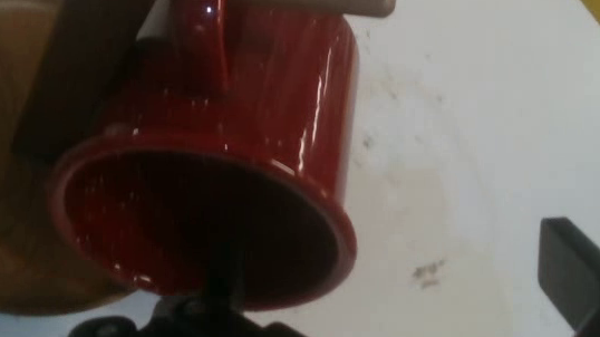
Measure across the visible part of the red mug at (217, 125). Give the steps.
Actual size ≈ 7.3 cm
Edges: (130, 74), (342, 200)
Apparent size = √((342 - 130)² + (200 - 74)²) = 247 px
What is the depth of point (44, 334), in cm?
26.3
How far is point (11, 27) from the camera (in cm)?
29.3
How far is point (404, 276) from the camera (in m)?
0.354
